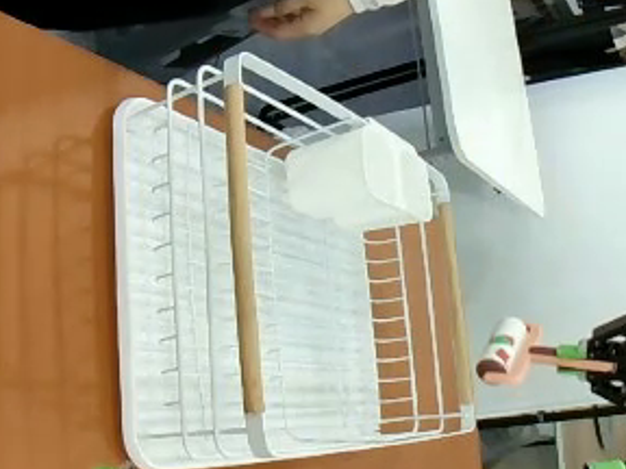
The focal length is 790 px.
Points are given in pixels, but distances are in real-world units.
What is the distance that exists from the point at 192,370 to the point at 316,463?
21.9 centimetres

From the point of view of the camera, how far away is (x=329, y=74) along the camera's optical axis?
8.671 feet

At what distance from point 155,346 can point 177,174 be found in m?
0.161

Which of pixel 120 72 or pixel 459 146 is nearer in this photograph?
pixel 120 72

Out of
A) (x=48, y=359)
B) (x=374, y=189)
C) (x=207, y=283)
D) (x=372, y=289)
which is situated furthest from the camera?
(x=372, y=289)

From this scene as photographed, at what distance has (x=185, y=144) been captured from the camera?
2.377ft

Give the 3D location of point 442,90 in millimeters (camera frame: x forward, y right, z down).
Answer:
(1443, 240, -271)

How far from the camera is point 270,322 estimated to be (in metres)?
0.784

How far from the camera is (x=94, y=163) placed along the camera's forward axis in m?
0.621

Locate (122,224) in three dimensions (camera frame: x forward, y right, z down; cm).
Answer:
(62.7, -15.4, -0.8)

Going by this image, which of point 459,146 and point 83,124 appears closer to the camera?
point 83,124

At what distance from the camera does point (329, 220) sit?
93.3 cm

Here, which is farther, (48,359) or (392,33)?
(392,33)

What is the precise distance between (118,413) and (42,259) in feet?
0.437

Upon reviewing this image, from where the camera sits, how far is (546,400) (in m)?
1.824

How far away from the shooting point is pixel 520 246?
2.336m

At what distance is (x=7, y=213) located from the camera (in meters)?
0.533

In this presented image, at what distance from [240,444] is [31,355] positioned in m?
0.245

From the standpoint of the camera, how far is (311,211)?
2.906 ft

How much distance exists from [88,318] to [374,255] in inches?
20.16

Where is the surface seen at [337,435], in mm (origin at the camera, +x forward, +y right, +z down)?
(851, 27, 222)

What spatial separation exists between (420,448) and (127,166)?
23.85 inches

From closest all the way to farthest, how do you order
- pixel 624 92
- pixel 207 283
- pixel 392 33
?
pixel 207 283
pixel 624 92
pixel 392 33
